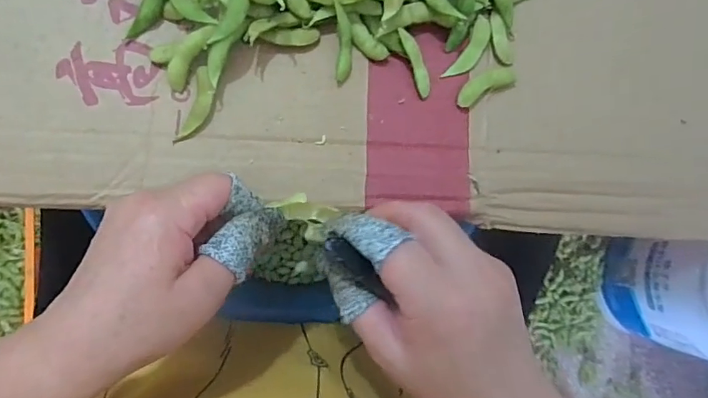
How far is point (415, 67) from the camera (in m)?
0.296
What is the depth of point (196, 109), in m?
0.283
